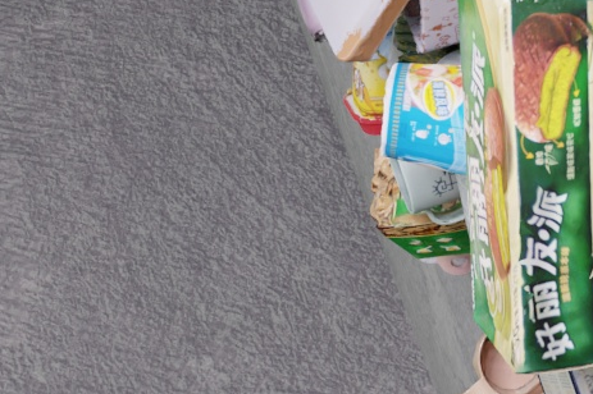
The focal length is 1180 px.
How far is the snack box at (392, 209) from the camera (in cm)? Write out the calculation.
Opposite edges: (370, 188), (469, 251)
True span ≈ 12.2 cm
Span in pixels = sqrt((469 - 370)^2 + (251 - 188)^2) = 117 px
Depth = focal length * true span / span in pixels = 1180 * 12.2 / 117 = 123.0 cm
